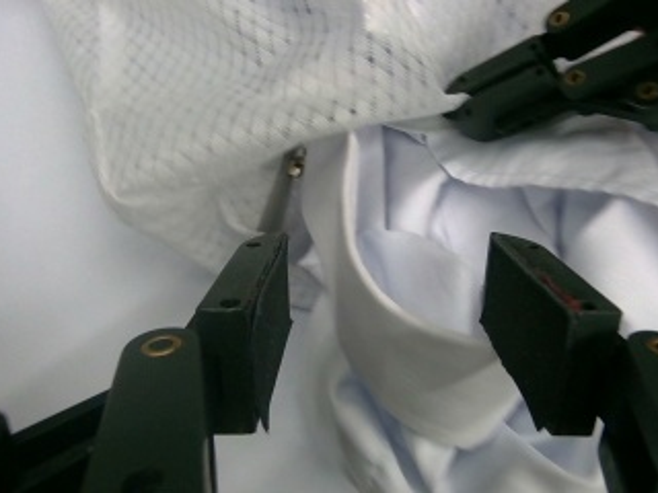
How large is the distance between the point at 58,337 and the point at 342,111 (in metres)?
0.147

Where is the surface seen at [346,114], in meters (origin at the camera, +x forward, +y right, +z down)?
(0.147, 0.006, -0.044)

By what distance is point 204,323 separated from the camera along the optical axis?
73 mm

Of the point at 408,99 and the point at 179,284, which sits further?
the point at 179,284

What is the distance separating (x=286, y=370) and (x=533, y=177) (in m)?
0.128

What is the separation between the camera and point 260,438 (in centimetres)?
18.6

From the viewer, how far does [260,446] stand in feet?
0.605

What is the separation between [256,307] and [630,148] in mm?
156

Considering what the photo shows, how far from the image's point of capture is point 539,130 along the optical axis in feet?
0.548

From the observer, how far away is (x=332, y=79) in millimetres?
147

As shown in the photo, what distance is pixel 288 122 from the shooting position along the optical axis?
148mm

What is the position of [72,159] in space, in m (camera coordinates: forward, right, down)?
(0.213, -0.120, -0.041)

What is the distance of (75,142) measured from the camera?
8.50 inches

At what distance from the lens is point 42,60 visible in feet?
0.747

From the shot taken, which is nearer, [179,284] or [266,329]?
[266,329]

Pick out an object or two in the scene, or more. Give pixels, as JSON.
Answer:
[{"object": "mesh", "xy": [239, 93]}, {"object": "shirt", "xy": [424, 350]}]

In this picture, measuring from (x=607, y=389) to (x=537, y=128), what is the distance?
0.125 m
